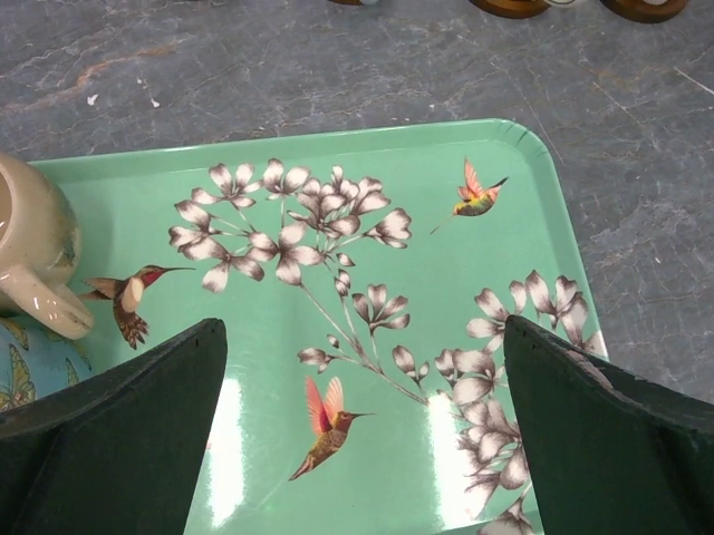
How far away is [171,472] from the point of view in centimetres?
10.7

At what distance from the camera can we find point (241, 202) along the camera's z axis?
0.366 metres

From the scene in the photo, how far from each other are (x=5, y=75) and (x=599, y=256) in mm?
492

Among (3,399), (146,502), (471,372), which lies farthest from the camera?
(471,372)

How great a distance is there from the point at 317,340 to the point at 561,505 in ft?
0.822

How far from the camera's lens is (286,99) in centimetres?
39.6

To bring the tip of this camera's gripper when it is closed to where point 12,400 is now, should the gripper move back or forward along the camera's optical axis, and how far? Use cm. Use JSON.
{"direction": "forward", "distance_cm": 7.7}

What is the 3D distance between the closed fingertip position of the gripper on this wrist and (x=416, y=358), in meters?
0.208

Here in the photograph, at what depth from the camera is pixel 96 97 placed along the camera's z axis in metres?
0.381

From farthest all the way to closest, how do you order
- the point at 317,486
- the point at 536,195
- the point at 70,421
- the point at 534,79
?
1. the point at 534,79
2. the point at 536,195
3. the point at 317,486
4. the point at 70,421

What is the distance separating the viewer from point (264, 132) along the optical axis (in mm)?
387

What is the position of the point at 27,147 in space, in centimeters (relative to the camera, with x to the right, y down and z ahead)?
(-24.7, -9.0, 36.5)

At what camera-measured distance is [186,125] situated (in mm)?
382

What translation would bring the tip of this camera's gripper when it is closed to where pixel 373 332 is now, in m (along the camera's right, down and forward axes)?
(0.010, 0.028, 0.200)

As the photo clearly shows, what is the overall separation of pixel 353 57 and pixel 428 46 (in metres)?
0.069

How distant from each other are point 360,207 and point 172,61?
7.75 inches

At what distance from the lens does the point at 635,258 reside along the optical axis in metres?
0.391

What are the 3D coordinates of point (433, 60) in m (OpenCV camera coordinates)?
(0.067, -0.181, 0.420)

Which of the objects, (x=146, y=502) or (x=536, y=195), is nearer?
(x=146, y=502)

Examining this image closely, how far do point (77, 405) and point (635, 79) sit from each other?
50.8 cm

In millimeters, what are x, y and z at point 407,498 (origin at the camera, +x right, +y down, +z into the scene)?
(34, 156, 323)

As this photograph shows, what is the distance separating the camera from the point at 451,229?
37.7cm

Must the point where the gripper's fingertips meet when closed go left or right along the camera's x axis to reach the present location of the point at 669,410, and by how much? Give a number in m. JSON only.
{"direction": "right", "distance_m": 0.049}

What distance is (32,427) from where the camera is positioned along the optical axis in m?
0.071

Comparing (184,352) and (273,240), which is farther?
(273,240)

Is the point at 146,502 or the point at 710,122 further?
the point at 710,122

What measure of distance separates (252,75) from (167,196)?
125 millimetres
